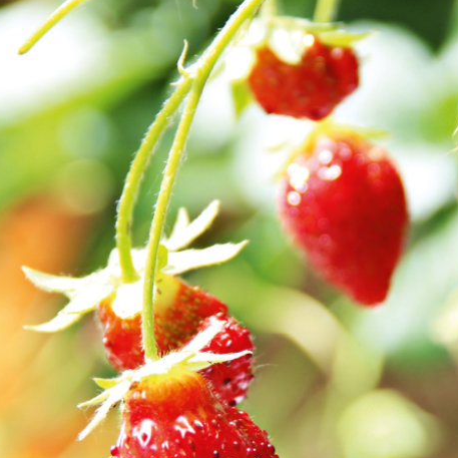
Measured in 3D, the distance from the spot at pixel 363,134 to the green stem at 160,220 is 4.8cm.
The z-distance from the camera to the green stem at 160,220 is 11.0cm.
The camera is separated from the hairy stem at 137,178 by 11.7cm.
